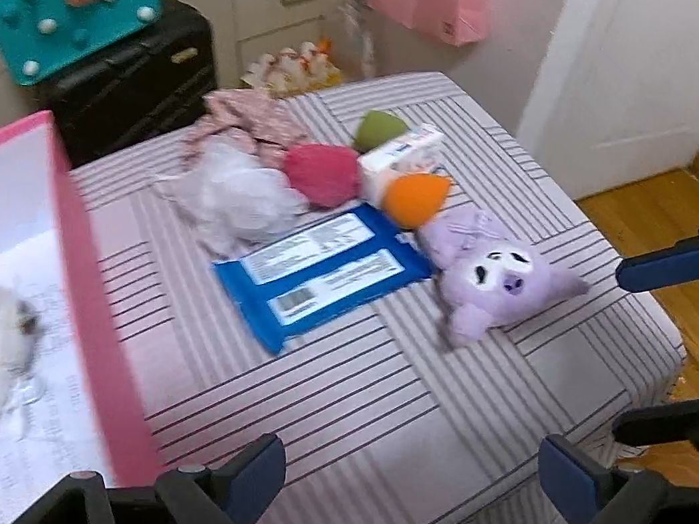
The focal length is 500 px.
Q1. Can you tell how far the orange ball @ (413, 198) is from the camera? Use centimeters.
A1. Around 35.6 cm

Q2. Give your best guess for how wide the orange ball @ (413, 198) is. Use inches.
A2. Around 1.9 in

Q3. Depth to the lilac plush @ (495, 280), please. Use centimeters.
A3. Around 32.5 cm

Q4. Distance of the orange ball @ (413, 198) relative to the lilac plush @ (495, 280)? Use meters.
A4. Around 0.088 m

